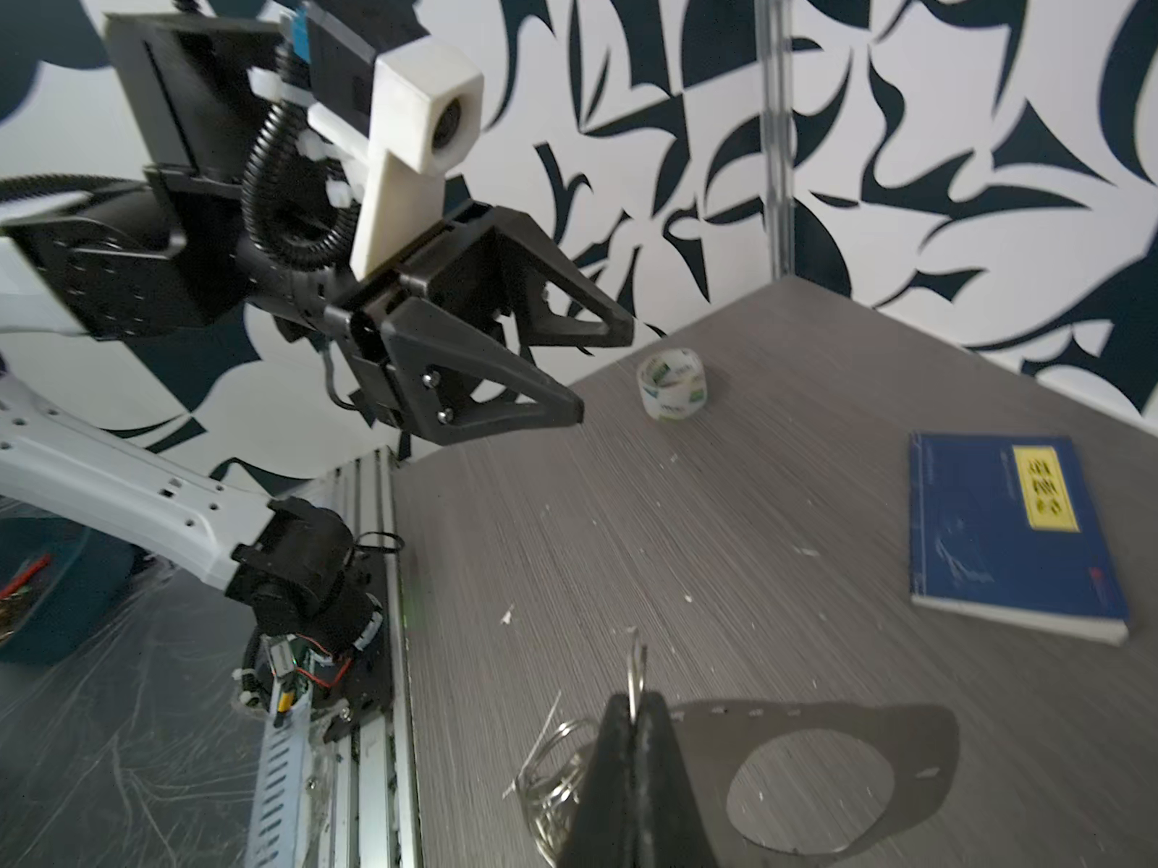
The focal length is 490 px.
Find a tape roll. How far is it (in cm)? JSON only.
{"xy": [674, 405], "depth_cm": 61.7}
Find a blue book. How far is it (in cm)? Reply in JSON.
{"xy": [1011, 558], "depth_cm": 38.4}
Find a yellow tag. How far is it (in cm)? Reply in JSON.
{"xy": [1040, 471], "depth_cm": 43.2}
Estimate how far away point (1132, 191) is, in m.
0.430
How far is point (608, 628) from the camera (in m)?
0.441
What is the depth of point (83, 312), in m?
0.255
